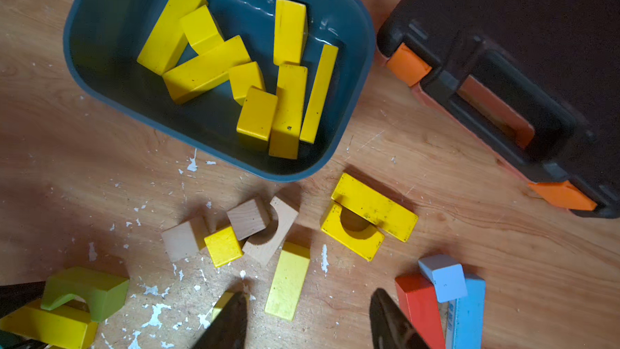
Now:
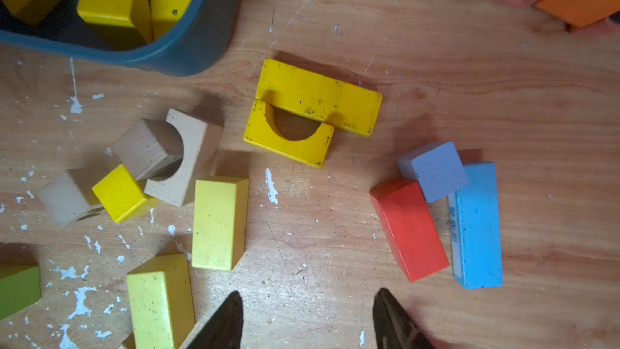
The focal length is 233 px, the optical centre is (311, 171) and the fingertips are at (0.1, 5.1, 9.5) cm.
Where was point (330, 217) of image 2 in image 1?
[363, 291]
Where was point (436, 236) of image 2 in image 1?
[440, 327]
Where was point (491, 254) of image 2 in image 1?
[473, 345]
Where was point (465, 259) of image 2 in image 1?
[455, 345]
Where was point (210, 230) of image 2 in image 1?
[284, 288]
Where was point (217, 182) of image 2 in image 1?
[297, 255]
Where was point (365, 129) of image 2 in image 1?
[402, 237]
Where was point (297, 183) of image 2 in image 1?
[344, 260]
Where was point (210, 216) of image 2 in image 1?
[286, 278]
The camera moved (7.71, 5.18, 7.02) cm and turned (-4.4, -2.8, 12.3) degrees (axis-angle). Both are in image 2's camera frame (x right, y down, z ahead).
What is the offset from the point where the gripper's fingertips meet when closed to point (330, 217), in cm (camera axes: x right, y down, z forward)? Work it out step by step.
In image 1: (363, 291)
Lens distortion: small
Corrected for the turn = (363, 291) rotated by (4.4, 2.8, -12.3) degrees = (395, 256)
Shift in x = 395 - 330 = 65 px
Pixels from centre = 395 - 311 = 84 px
Depth = (focal length × move right - pixels from centre × move ahead) / shift = (233 × 7.71 - 84 × 7.02) / 65 = (1796.43 - 589.68) / 65 = 1206.75 / 65 = 18.6 cm
Right of the camera ≈ 1.5 cm
Down from the camera ≈ 3.5 cm
Offset = (right, down, depth) - fingertips = (1.5, 3.5, 18.6) - (0.1, 5.1, 9.5) = (1.4, -1.6, 9.1) cm
Is that point where the fingertips would close? no
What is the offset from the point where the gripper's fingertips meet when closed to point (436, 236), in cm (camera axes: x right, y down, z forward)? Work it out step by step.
In image 1: (440, 327)
Lens distortion: small
Corrected for the turn = (440, 327) rotated by (4.4, 2.8, -12.3) degrees = (478, 276)
Shift in x = 478 - 436 = 42 px
Pixels from centre = 478 - 311 = 167 px
Depth = (focal length × move right - pixels from centre × move ahead) / shift = (233 × 7.71 - 167 × 7.02) / 42 = (1796.43 - 1172.34) / 42 = 624.09 / 42 = 14.9 cm
Right of the camera ≈ 8.0 cm
Down from the camera ≈ 4.0 cm
Offset = (right, down, depth) - fingertips = (8.0, 4.0, 14.9) - (0.1, 5.1, 9.5) = (7.9, -1.1, 5.4) cm
Is that point where the fingertips would close? no
